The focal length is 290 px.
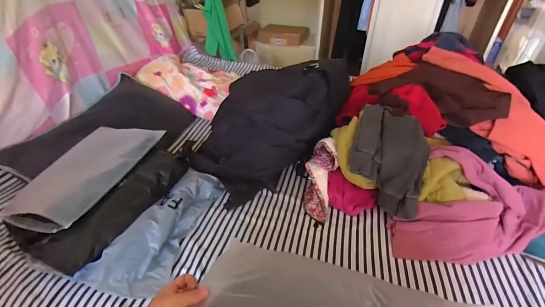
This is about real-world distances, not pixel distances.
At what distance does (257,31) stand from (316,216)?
6.208ft

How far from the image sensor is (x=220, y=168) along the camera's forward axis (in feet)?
2.976

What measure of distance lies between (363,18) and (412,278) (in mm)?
1748

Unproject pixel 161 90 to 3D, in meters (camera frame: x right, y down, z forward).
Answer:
(-0.513, -0.290, 1.330)

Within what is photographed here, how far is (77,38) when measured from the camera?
1.072 metres

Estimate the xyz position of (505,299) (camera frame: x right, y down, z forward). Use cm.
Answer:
(52.6, 33.0, 64.7)

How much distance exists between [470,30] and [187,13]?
186.3 cm

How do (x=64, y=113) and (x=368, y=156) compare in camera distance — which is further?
(x=64, y=113)

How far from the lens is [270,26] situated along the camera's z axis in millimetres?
2456

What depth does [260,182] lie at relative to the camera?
0.893 metres

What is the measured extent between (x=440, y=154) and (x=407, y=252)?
27.2 cm

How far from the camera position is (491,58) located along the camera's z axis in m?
2.044

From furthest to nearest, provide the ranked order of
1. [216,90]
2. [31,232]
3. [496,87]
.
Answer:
1. [216,90]
2. [496,87]
3. [31,232]

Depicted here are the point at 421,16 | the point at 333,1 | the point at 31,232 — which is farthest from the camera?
the point at 333,1

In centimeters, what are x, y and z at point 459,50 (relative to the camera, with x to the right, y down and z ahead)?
(61.5, -33.9, 94.5)

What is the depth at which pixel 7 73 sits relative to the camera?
0.877 meters

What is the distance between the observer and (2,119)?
88.4 cm

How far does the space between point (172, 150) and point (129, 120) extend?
212 millimetres

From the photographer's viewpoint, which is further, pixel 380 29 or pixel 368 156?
pixel 380 29

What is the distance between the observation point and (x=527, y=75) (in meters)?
0.916

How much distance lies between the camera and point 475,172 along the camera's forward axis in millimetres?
733

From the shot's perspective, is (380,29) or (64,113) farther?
(380,29)

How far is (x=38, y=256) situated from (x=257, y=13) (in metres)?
2.366
